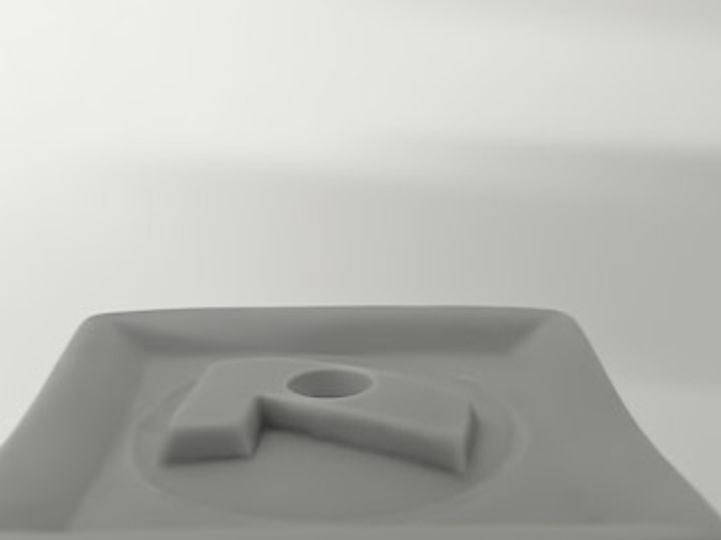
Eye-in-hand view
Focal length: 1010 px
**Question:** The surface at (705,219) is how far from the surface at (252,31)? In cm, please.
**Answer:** 11.6 centimeters

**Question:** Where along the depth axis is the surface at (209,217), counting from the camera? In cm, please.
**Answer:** 24.4 centimeters

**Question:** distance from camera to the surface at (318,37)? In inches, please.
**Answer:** 9.2 inches

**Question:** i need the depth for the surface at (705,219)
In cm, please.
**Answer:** 24.5 centimeters

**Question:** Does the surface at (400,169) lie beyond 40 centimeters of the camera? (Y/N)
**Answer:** N

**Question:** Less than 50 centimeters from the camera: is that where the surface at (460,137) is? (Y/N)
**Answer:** Y

